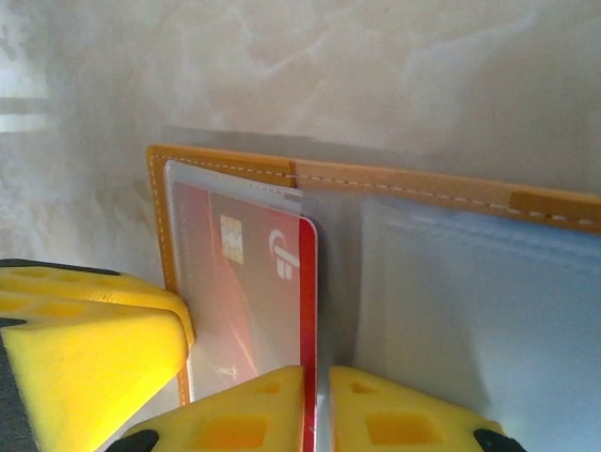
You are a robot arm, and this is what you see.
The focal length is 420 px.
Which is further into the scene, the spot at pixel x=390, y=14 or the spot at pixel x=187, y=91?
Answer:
The spot at pixel x=187, y=91.
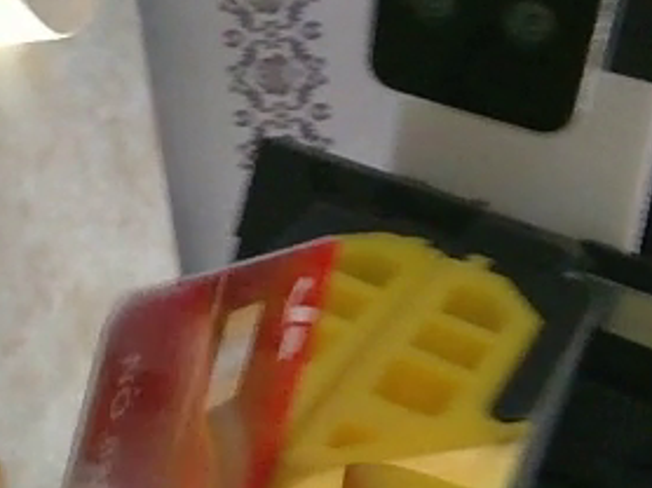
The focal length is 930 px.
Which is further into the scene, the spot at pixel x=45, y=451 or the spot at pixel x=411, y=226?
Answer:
The spot at pixel x=45, y=451.
